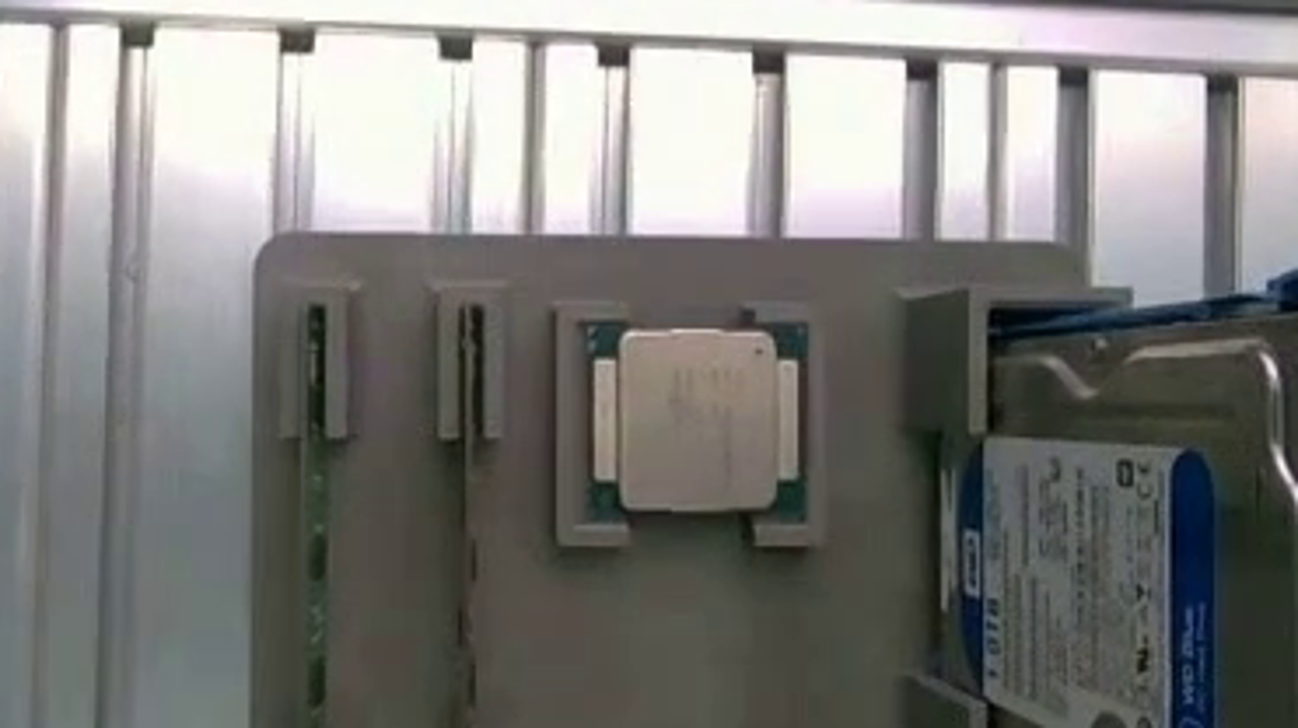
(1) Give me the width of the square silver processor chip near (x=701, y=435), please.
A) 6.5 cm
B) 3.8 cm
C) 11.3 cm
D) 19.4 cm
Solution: B)
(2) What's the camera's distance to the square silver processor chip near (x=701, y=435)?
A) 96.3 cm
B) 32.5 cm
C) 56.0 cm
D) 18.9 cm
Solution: B)
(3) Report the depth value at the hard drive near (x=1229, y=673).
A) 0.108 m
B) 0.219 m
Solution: B)
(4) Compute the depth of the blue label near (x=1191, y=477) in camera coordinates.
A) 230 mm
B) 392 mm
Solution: A)
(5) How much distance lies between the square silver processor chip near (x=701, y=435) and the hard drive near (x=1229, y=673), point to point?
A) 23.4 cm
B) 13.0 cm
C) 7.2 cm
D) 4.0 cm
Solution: B)
